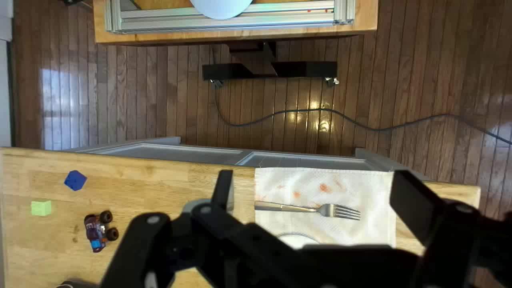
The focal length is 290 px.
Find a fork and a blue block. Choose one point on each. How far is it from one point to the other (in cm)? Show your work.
Fork: at (328, 210), depth ≈ 59.5 cm
Blue block: at (75, 180), depth ≈ 63.8 cm
Offset across the image ≈ 54.2 cm
Depth offset = 63.8 - 59.5 = 4.3 cm
Straight-line distance = √(offset across the image² + depth offset²) = √(54.2² + 4.3²) = 54.4 cm
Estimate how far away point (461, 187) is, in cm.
57.3
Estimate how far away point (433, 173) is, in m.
1.436
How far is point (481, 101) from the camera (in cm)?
136.3
